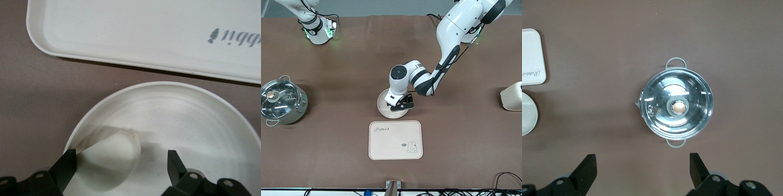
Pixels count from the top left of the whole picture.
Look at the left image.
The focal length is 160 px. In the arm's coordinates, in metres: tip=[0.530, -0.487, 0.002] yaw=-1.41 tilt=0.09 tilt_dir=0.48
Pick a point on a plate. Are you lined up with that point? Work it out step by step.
Plate: at (195, 122)
Where the gripper would land: (121, 159)
Offset right in the image ≈ 0.079 m
Offset up in the image ≈ 0.036 m
Image right, in the arm's axes = (cos(yaw), sin(yaw)) = (cos(-1.41), sin(-1.41)) = (0.160, -0.987)
Image up, in the arm's axes = (-sin(yaw), cos(yaw)) = (0.987, 0.160)
Move = offset right * image right + offset up * image up = 0.079 * (0.160, -0.987) + 0.036 * (0.987, 0.160) = (0.048, -0.072) m
Target = tip + move = (0.530, -0.487) + (0.048, -0.072) = (0.578, -0.559) m
Length of the move = sqrt(0.048^2 + (-0.072)^2) = 0.087 m
Lined up (within 0.02 m)? 0.087 >= 0.02, so no
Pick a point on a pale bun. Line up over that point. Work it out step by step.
Pale bun: at (110, 164)
Where the gripper would land: (121, 159)
Offset right in the image ≈ -0.007 m
Offset up in the image ≈ 0.005 m, after correcting for the viewing angle (in raw pixels, the point is below the landing spot)
Image right, in the arm's axes = (cos(yaw), sin(yaw)) = (cos(-1.41), sin(-1.41)) = (0.160, -0.987)
Image up, in the arm's axes = (-sin(yaw), cos(yaw)) = (0.987, 0.160)
Move = offset right * image right + offset up * image up = -0.007 * (0.160, -0.987) + 0.005 * (0.987, 0.160) = (0.004, 0.008) m
Target = tip + move = (0.530, -0.487) + (0.004, 0.008) = (0.534, -0.479) m
Length of the move = sqrt(0.004^2 + 0.008^2) = 0.009 m
Lined up already (within 0.02 m)? 0.009 < 0.02, so yes
